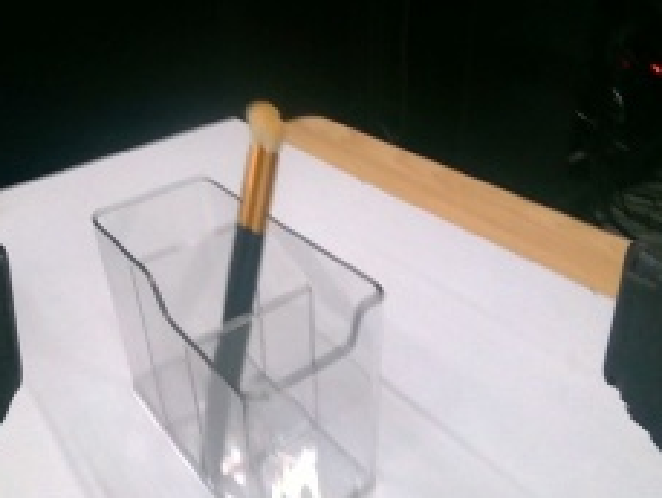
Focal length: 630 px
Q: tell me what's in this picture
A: a makeup brush with a dark handle and a copper-colored band stands in a clear divided container on a white surface, with a strip of wood behind it and a dark background.
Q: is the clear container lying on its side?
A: no, it's standing upright.
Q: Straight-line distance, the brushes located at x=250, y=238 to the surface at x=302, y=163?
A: approximately 0.299 m
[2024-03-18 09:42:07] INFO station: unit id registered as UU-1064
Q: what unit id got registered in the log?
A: it's UU-1064
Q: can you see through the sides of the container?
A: yes, it's see-through
